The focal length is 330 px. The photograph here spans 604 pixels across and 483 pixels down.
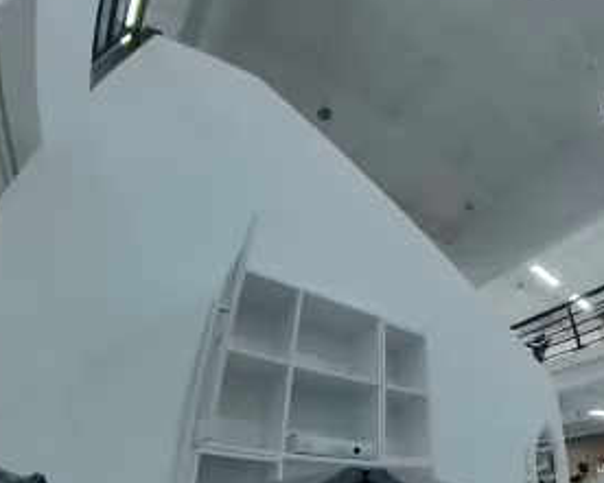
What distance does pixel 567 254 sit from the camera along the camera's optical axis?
207.41 inches

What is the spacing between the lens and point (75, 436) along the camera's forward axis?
34.91 inches

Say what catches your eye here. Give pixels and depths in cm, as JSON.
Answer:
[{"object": "cabinet", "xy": [311, 379], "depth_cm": 123.5}]

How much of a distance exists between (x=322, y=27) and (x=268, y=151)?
3201 millimetres

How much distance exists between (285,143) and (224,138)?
41.9cm

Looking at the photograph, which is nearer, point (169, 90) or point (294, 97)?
point (169, 90)

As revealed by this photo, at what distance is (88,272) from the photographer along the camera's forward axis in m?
1.214

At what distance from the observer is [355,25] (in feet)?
13.467

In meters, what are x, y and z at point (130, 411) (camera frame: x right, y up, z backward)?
(-0.619, -0.562, -1.007)

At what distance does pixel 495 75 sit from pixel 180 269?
15.822 feet

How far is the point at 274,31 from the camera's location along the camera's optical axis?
4372 mm

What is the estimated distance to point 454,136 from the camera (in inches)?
193.37

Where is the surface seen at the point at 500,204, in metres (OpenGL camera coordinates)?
(3.595, 0.810, -5.493)

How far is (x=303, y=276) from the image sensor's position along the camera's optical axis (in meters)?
1.680

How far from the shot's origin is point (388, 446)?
51.71 inches

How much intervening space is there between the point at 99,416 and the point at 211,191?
1132 millimetres

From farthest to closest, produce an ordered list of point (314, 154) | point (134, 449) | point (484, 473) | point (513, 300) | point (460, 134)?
point (513, 300), point (460, 134), point (314, 154), point (484, 473), point (134, 449)

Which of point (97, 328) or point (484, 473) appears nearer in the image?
point (97, 328)
